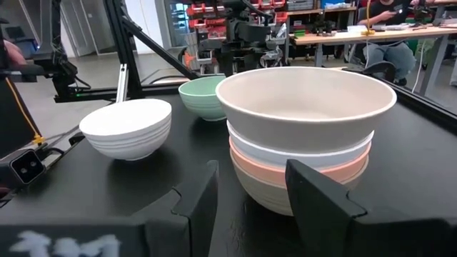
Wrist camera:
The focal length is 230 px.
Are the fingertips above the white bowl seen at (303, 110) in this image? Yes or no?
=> No.
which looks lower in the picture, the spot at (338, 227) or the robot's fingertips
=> In the picture, the spot at (338, 227) appears lower than the robot's fingertips.
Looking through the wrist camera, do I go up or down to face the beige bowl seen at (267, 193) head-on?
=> Aiming the end effector at the beige bowl seen at (267, 193) requires, in the camera image, a move down.
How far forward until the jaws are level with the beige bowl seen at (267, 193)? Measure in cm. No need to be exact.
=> The beige bowl seen at (267, 193) lies ahead of the gripper tips, along the gripper axis, by 9 centimeters.
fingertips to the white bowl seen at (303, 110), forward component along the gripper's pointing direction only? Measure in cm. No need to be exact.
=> Only counting the approach direction, the white bowl seen at (303, 110) is forward of the fingertip plane by 21 centimeters.
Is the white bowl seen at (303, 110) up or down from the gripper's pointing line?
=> For pointing at the white bowl seen at (303, 110), the required vertical shift in the gripper's own frame is down.
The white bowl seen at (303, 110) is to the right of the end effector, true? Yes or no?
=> Yes
